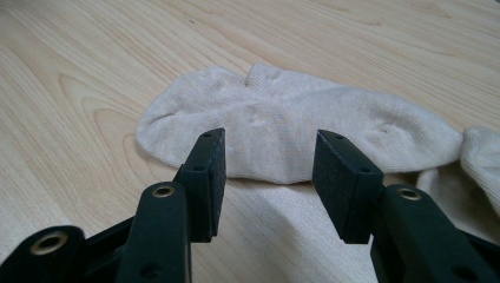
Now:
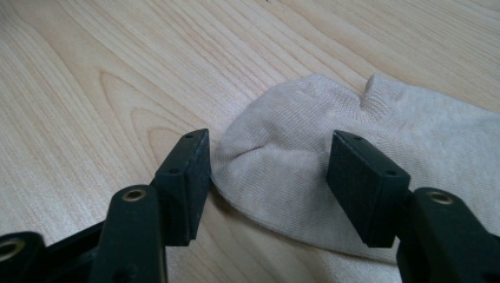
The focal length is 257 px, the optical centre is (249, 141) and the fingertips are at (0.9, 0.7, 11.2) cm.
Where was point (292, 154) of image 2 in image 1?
[193, 115]
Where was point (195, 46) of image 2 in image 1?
[134, 55]
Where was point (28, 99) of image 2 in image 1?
[1, 95]
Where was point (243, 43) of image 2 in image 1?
[172, 51]
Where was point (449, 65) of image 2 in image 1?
[323, 59]
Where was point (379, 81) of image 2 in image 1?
[257, 67]
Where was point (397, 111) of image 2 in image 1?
[271, 85]
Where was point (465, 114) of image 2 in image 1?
[323, 86]
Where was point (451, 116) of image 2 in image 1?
[312, 87]
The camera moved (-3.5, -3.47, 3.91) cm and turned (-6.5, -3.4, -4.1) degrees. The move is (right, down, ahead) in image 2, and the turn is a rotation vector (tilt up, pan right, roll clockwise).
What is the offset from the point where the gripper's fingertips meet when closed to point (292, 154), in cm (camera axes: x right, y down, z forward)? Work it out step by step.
In image 1: (193, 115)
Lens distortion: small
Without the rotation = (193, 115) rotated by (6.5, 3.4, 4.1) degrees = (211, 82)
Parallax in x = 211 − 292 = -81 px
Pixels from centre = 211 − 249 = -38 px
Depth = (focal length × move right − pixels from centre × move ahead) / parallax = (257 × (-3.5) − (-38) × 3.91) / (-81) = (-899.5 − (-148.58)) / (-81) = -750.92 / (-81) = 9.3 cm
Right of the camera = (x − centre x) × depth / focal length = (292 − 249) × 9.3 / 257 = 1.6 cm
Down from the camera = (y − centre y) × depth / focal length = (154 − 141) × 9.3 / 257 = 0.5 cm
From the fingertips = (right, down, depth) − fingertips = (1.6, 0.5, 9.3) − (0.9, 0.7, 11.2) = (0.7, -0.2, -1.9) cm
Would closing now pinch that exact spot? yes
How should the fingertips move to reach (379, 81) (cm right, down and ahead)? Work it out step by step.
In image 1: (257, 67)
Lens distortion: small
Without the rotation = (257, 67) rotated by (6.5, 3.4, 4.1) degrees = (280, 35)
Parallax in x = 280 − 379 = -99 px
Pixels from centre = 280 − 249 = 31 px
Depth = (focal length × move right − pixels from centre × move ahead) / parallax = (257 × (-3.5) − 31 × 3.91) / (-99) = (-899.5 − 121.21) / (-99) = -1020.71 / (-99) = 10.3 cm
Right of the camera = (x − centre x) × depth / focal length = (379 − 249) × 10.3 / 257 = 5.2 cm
Down from the camera = (y − centre y) × depth / focal length = (81 − 141) × 10.3 / 257 = -2.4 cm
From the fingertips = (right, down, depth) − fingertips = (5.2, -2.4, 10.3) − (0.9, 0.7, 11.2) = (4.3, -3.1, -0.9) cm
Would closing now pinch that exact spot? no
